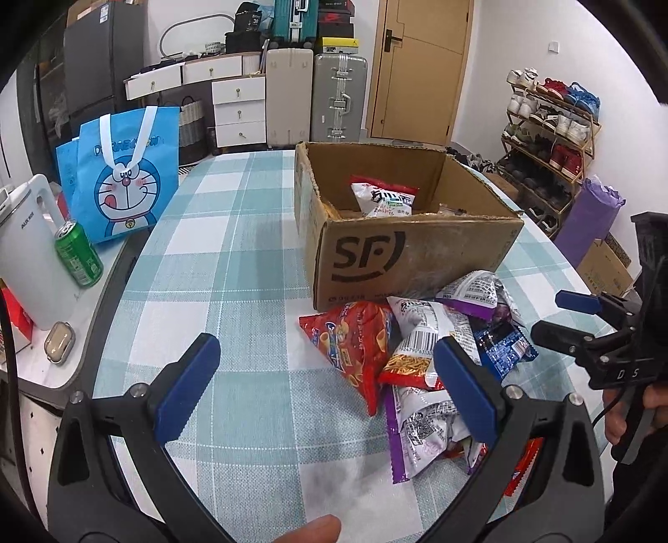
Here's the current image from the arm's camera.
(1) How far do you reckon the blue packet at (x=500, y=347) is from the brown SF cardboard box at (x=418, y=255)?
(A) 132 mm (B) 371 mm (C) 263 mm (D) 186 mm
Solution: A
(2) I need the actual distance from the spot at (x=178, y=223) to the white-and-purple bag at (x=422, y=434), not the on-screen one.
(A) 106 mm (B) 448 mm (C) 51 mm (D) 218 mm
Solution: B
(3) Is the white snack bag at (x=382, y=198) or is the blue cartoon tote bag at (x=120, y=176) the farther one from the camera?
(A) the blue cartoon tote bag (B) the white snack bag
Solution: A
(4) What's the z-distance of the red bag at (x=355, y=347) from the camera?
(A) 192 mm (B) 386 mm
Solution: A
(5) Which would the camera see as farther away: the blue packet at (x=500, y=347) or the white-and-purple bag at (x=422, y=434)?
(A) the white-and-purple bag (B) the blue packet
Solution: B
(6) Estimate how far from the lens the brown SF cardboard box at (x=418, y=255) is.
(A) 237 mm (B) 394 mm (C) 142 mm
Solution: A
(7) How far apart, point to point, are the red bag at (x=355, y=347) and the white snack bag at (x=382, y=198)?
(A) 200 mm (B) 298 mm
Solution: A
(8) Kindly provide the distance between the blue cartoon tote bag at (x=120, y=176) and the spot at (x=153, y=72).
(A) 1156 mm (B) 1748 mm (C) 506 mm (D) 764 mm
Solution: B
